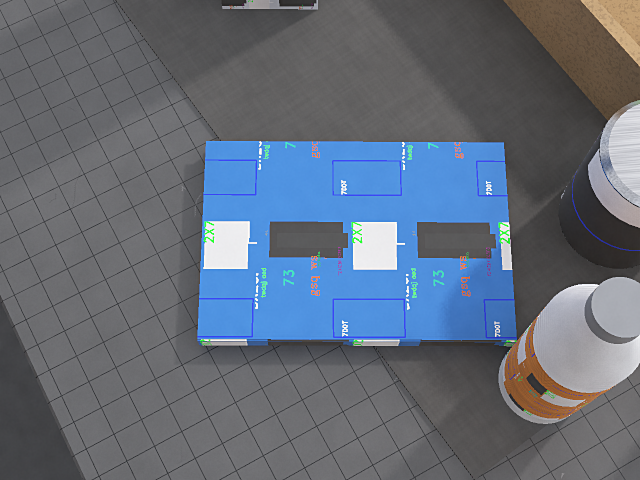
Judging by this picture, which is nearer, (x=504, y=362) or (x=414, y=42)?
(x=504, y=362)

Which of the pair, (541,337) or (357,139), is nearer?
(541,337)

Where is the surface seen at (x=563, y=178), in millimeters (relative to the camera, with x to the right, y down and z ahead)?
(168, -43, 684)

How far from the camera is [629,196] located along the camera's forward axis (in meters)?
0.564

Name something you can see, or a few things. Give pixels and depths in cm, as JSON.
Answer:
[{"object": "book", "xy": [356, 244], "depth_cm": 65.3}]

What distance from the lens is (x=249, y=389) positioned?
636 millimetres

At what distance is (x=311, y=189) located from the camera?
2.185 feet

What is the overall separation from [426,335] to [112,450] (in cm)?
21.1

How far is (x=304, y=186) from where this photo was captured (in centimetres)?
66.7

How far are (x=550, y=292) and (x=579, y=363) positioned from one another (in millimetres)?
158

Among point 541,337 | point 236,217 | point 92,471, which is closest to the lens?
point 541,337

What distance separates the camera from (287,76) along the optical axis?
709mm

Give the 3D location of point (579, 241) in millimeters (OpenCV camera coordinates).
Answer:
(170, 1, 648)

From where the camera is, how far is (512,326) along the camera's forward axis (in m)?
0.636

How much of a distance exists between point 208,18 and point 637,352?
1.294 feet

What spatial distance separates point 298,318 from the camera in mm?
636

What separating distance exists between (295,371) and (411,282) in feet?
0.311

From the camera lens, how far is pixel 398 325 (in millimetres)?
635
